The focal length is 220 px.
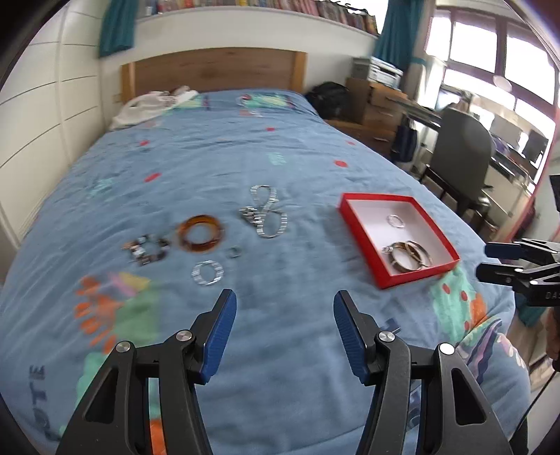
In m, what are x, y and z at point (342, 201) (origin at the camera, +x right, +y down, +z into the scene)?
(0.117, -0.074, 0.415)

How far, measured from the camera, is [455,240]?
40.3cm

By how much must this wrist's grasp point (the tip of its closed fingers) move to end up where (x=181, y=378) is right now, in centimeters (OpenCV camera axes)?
(-3.2, 0.9, -7.9)

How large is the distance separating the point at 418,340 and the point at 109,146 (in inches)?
49.30

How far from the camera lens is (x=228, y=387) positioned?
18.9 centimetres

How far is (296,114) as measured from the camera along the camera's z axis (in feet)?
3.778

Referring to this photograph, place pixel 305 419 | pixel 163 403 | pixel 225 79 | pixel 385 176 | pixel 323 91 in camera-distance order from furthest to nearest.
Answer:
pixel 323 91
pixel 225 79
pixel 385 176
pixel 305 419
pixel 163 403

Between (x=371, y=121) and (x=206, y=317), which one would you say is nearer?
(x=206, y=317)

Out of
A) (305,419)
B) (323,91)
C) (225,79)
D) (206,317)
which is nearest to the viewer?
(206,317)

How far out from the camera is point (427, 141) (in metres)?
1.545

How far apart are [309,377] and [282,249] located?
197 mm

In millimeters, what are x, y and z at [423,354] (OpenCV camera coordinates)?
(56, 46, 63)

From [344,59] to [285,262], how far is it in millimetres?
2126

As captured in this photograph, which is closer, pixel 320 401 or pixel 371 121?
pixel 320 401

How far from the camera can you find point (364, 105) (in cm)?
149.7

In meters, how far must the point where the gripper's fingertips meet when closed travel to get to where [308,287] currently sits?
0.170

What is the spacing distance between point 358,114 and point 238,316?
194.2cm

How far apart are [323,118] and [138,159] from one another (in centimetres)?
147.1

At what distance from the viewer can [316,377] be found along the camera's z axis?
0.679 feet

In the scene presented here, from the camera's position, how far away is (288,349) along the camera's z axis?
23.0 cm

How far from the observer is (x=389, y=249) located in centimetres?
36.1

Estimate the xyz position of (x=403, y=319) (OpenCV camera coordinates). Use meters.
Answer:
(0.175, 0.118, 0.266)

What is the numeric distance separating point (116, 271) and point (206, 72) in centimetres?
170.5

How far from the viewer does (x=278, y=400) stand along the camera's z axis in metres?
0.184

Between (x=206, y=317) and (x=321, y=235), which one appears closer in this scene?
(x=206, y=317)

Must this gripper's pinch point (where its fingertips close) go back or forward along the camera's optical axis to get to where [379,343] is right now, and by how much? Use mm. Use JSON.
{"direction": "back", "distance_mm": 61}

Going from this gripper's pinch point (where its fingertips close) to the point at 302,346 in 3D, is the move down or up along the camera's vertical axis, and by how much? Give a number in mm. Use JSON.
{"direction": "down", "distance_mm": 93}
